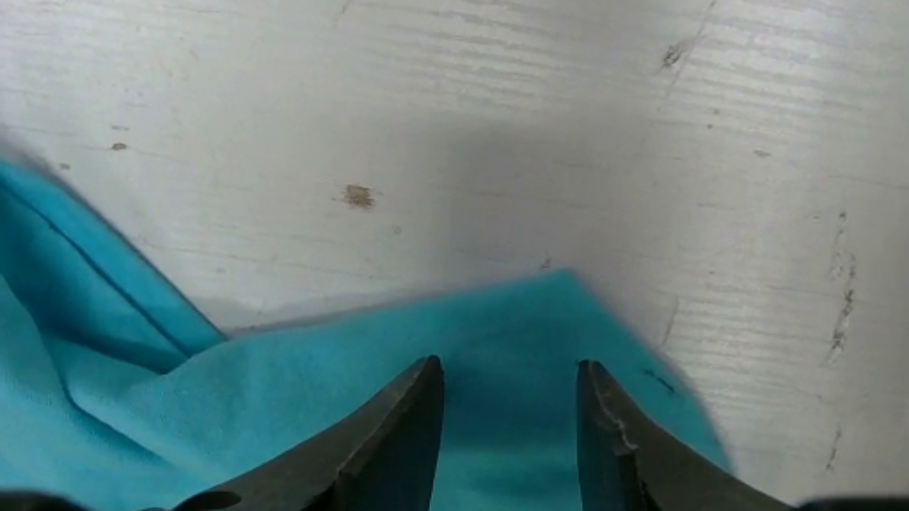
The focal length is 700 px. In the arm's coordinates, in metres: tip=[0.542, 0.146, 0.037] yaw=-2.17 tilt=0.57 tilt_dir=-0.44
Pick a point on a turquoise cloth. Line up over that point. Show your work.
Turquoise cloth: at (112, 401)
Spot straight below the gripper: (514, 351)
Gap right in the picture ≈ -0.086 m
Gap up in the picture ≈ -0.008 m
Picture right, in the arm's axes = (cos(yaw), sin(yaw)) = (cos(-2.17), sin(-2.17)) = (-0.564, -0.826)
Picture up, in the arm's axes = (-sin(yaw), cos(yaw)) = (0.826, -0.564)
Move = gap right · picture right + gap up · picture up = -0.086 · (-0.564, -0.826) + (-0.008) · (0.826, -0.564) = (0.042, 0.076) m
Goal = tip + move = (0.542, 0.146) + (0.042, 0.076) = (0.584, 0.222) m
Length of the move = √(0.042² + 0.076²) = 0.087 m
Lined up before the move (within 0.02 m)? 0.087 ≥ 0.02, so no
